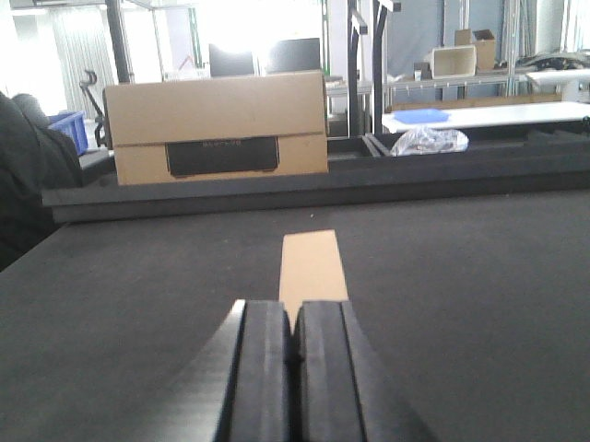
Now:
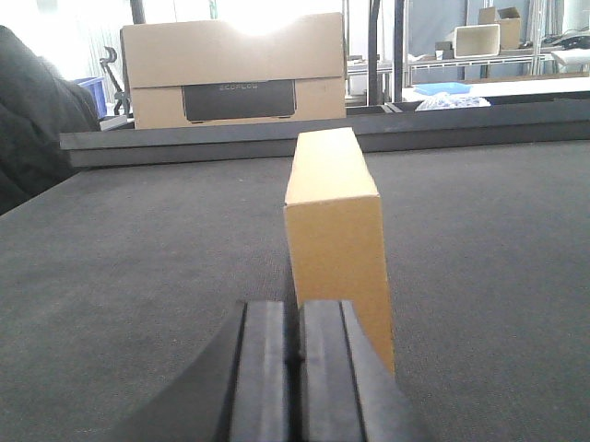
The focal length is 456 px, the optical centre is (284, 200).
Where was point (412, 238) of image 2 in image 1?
[396, 321]
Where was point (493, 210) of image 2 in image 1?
[473, 284]
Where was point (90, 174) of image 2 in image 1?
[74, 230]
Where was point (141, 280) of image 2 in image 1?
[129, 378]
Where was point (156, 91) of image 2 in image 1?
[140, 148]
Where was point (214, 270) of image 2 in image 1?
hidden
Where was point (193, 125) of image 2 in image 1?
[177, 180]
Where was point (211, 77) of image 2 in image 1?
[195, 134]
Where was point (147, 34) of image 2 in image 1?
[130, 94]
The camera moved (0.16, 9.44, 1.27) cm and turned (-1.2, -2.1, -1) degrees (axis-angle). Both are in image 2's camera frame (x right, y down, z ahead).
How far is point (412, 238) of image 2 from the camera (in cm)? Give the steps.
Match in image 1: (396, 321)
Lens distortion: small
Corrected for the turn = (396, 321) rotated by (1.2, 2.1, 1) degrees = (411, 314)
Disparity in y = 314 - 238 = 76 px
Pixels from centre = 314 - 200 = 114 px
Depth = (focal length * move down - pixels from centre * move ahead) / disparity = (456 * 9.44 - 114 * 1.27) / 76 = (4304.64 - 144.78) / 76 = 4159.86 / 76 = 54.7 cm
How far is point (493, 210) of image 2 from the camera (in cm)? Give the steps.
Match in image 1: (473, 284)
Lens distortion: small
Corrected for the turn = (473, 284) rotated by (1.2, 2.1, 1) degrees = (491, 279)
Disparity in y = 279 - 210 = 69 px
Pixels from centre = 279 - 200 = 79 px
Depth = (focal length * move down - pixels from centre * move ahead) / disparity = (456 * 9.44 - 79 * 1.27) / 69 = (4304.64 - 100.33) / 69 = 4204.31 / 69 = 60.9 cm
